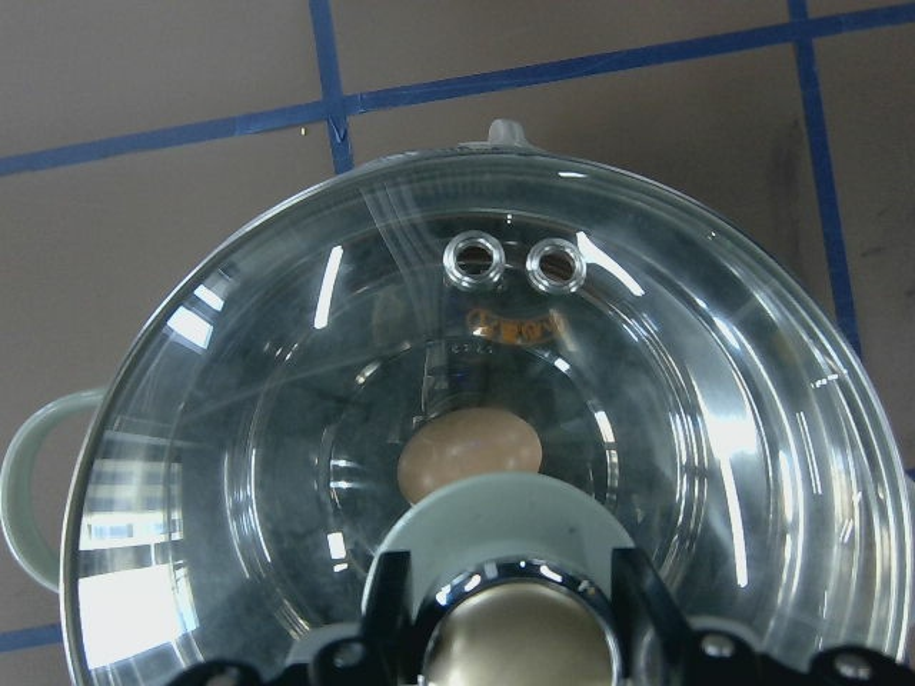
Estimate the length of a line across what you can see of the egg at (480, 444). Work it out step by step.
Real size ≈ 6.1 cm
Opposite edges: (398, 465), (536, 431)
Size in the image = √((536 - 398)² + (465 - 431)²) = 142 px
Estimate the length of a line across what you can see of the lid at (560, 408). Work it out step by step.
Real size ≈ 21.9 cm
Opposite edges: (97, 421), (875, 400)
Size in the image = √((875 - 97)² + (421 - 400)²) = 778 px
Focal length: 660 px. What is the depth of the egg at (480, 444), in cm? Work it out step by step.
Distance = focal length × real size / size in the image = 660 × 6.1 / 142 = 28.4 cm
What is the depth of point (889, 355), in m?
0.337
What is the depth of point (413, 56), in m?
0.331
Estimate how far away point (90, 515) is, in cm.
18.9
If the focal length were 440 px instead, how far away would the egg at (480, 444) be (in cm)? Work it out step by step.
Distance = focal length × real size / size in the image = 440 × 6.1 / 142 = 18.9 cm
